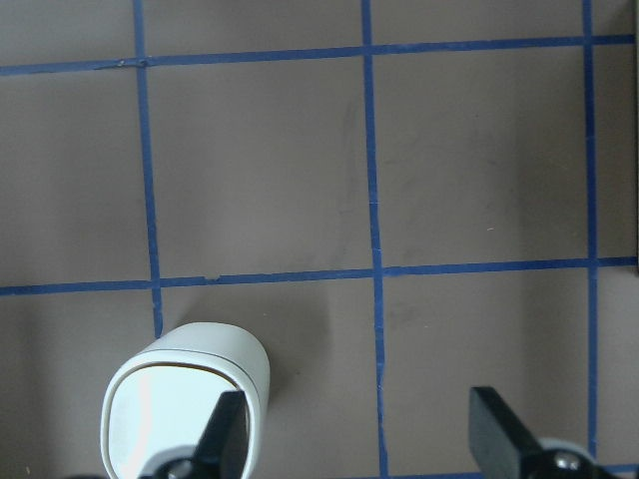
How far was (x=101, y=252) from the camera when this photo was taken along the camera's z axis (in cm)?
50.0

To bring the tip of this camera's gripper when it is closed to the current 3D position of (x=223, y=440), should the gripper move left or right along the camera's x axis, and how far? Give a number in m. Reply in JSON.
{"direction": "left", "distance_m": 0.037}

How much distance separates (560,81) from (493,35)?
0.281 ft

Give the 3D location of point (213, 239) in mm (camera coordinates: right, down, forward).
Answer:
(-122, 3, 499)

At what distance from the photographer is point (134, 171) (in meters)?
0.493

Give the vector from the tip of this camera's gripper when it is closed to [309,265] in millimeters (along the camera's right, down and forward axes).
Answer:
(-29, -28, 342)

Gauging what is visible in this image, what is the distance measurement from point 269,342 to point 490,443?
15.59 inches

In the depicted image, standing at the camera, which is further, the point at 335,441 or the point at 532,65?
the point at 335,441

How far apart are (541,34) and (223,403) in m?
0.502

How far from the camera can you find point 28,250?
50.0 centimetres

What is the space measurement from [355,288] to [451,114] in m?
0.212

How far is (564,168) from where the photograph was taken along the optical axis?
0.492 m

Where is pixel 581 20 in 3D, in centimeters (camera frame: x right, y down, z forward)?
(26.8, -22.6, 48.0)

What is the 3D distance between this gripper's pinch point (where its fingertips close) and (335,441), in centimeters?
39.6

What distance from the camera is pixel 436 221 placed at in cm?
49.7

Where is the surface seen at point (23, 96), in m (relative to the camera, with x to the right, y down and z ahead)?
(-0.320, -0.148, 0.485)

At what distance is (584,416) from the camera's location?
514 mm

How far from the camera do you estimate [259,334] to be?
508 millimetres

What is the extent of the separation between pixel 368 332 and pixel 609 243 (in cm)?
27.8

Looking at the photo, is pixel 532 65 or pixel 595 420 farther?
pixel 595 420

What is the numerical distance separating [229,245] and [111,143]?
16.5cm

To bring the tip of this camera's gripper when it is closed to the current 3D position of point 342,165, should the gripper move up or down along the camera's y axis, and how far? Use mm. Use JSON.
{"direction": "up", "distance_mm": 136}

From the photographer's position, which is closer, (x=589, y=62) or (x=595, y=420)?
(x=589, y=62)

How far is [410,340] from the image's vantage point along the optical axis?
508mm

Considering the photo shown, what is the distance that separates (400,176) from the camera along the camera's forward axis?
19.43 inches
